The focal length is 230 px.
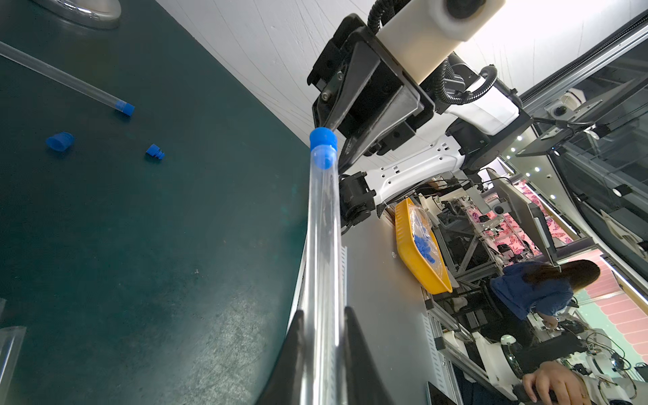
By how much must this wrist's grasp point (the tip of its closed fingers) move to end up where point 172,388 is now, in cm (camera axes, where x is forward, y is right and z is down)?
(13.4, -14.8, 13.3)

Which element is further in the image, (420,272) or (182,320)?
(420,272)

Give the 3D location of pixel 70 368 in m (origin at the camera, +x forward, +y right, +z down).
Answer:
(0.192, -0.211, 0.138)

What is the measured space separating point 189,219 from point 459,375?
2.703ft

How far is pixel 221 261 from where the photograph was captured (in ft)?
1.095

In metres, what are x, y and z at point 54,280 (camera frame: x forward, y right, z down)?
(0.211, -0.247, 0.075)

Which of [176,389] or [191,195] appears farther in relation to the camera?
[191,195]

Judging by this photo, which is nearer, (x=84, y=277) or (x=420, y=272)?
(x=84, y=277)

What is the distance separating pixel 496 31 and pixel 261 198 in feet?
2.284

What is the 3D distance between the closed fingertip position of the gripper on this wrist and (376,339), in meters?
0.468

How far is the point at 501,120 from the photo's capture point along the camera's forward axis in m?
0.411

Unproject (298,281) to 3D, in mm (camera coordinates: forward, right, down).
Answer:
(417, -40, 148)

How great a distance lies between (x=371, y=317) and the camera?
507mm

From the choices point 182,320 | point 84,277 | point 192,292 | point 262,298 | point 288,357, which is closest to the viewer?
point 288,357

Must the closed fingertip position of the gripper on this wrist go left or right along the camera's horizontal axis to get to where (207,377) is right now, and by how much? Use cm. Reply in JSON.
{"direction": "left", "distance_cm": 12.6}

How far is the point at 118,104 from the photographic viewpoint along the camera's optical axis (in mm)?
338

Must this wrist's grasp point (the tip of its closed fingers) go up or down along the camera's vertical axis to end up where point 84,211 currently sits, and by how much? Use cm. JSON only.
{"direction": "up", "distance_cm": 3.4}

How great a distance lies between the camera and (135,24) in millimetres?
470

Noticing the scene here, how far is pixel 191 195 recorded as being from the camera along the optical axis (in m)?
0.355

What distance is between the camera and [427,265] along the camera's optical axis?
725 millimetres

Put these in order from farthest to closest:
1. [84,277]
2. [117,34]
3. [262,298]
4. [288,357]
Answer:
[117,34]
[262,298]
[84,277]
[288,357]

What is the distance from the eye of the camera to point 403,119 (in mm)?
176

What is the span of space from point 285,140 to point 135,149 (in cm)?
37.5

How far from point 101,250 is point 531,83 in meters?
0.979

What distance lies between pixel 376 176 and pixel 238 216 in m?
0.301

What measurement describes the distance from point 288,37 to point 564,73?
29.28 inches

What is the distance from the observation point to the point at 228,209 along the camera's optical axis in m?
0.390
